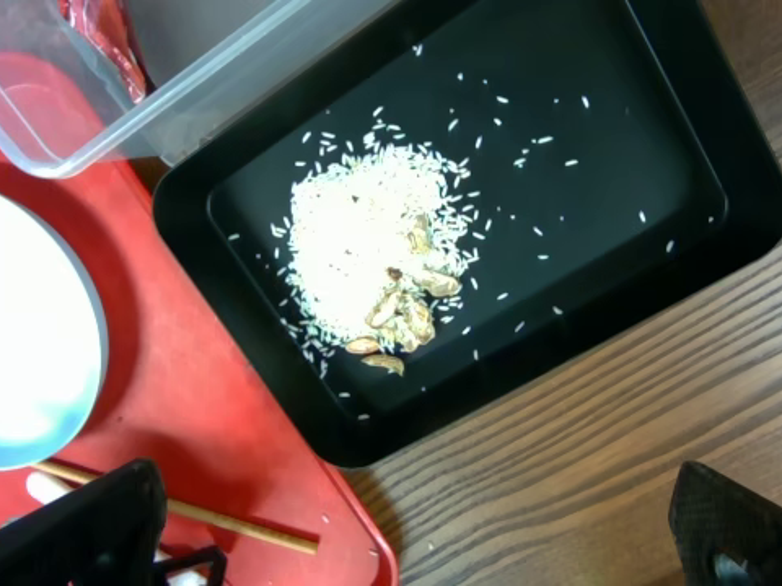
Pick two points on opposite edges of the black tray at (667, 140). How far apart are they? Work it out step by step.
Real size ~ 27.4 cm
Opposite edges: (221, 321), (721, 54)
Size in pixels = sqrt((721 - 221)**2 + (321 - 54)**2) = 567 px
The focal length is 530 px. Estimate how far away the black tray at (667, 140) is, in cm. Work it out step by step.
Distance = focal length * real size / size in pixels = 530 * 27.4 / 567 = 25.6 cm
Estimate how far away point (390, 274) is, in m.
0.29
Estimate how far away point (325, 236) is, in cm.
29.7
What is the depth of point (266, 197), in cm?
29.7
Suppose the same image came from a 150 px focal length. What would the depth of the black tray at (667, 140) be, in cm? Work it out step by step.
Distance = focal length * real size / size in pixels = 150 * 27.4 / 567 = 7.2 cm
